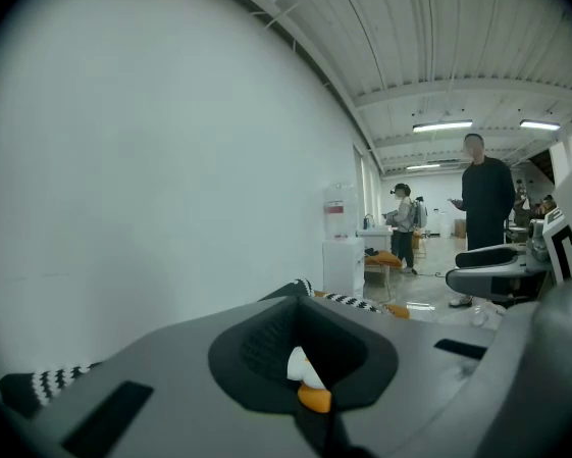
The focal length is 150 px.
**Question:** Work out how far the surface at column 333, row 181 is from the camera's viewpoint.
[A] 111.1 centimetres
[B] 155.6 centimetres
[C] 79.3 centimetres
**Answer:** B

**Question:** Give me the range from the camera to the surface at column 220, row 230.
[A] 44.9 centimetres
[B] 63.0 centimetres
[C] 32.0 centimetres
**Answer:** B

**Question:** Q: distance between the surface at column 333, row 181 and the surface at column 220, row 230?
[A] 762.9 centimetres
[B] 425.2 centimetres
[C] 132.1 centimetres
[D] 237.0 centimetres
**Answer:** C

